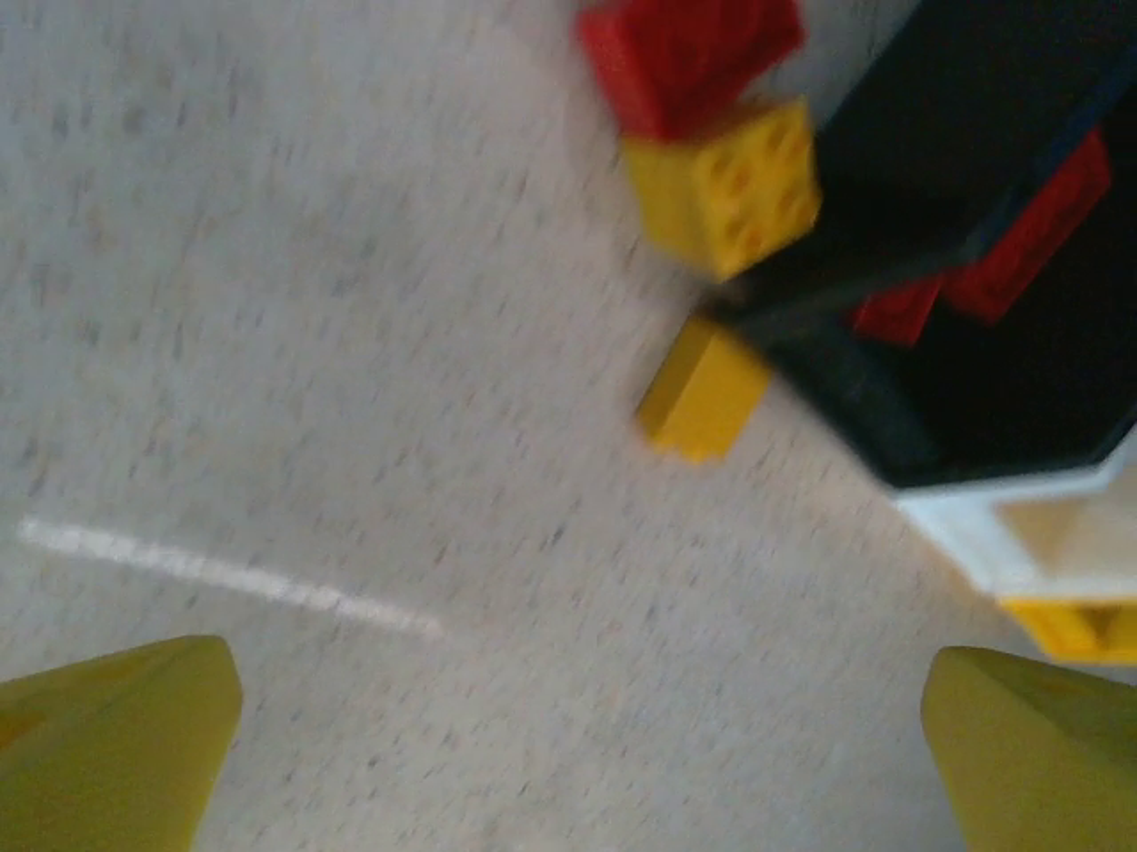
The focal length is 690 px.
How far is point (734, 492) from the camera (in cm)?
26.5
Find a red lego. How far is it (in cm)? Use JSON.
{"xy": [894, 315], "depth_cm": 22.5}
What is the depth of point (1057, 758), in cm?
6.8
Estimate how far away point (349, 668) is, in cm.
22.1
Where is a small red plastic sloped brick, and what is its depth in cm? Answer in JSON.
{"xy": [672, 61], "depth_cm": 16.1}
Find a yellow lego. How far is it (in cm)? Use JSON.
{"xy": [729, 196], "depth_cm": 16.5}
